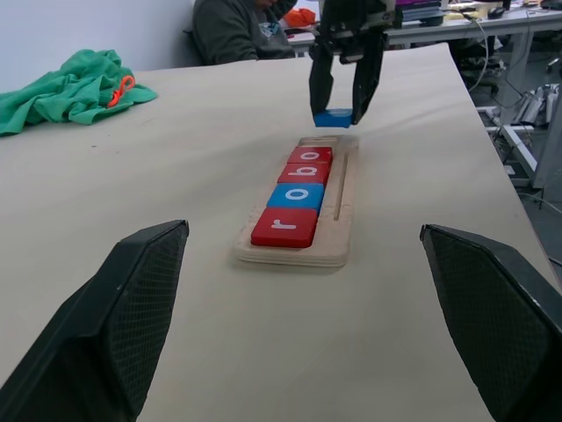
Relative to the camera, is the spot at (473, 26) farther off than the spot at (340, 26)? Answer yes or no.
Yes.
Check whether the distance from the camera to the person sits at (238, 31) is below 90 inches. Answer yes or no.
Yes.
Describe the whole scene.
A pale tabletop holds a wooden board with a row of red and blue lettered blocks, while a second dark gripper holds another blue piece just beyond it. A crumpled green cloth with an orange part lies to the left, and a person in dark clothing is in the background near a cluttered desk. The black jaws of the camera's own gripper frame the near edge of the view.
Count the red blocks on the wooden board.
There are three red blocks on the wooden board.
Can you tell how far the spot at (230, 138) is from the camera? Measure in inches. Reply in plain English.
Looks like 13.8 inches.
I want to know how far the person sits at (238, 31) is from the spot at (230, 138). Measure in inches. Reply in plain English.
Looks like 28.6 inches.
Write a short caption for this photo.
A robotic gripper holds a blue piece near a wooden board of lettered red and blue blocks.
